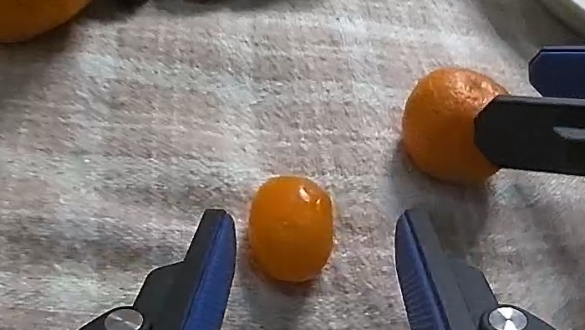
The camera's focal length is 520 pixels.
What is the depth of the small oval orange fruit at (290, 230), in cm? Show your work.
True size ≈ 3.0 cm
Opposite edges: (290, 175), (290, 286)
Apparent size = 286 - 175 = 111 px
Depth = focal length * true size / apparent size = 520 * 3.0 / 111 = 14.1 cm
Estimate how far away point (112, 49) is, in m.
0.17
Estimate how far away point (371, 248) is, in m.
0.15
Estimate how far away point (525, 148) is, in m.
0.13
